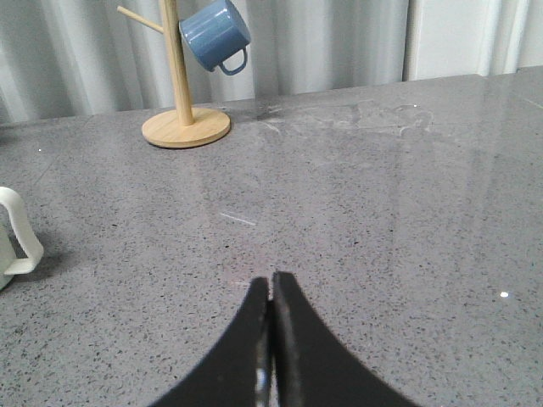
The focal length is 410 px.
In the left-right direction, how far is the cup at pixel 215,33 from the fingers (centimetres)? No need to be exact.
Left: 6 centimetres
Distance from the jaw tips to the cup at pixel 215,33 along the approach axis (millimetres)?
Approx. 438 millimetres
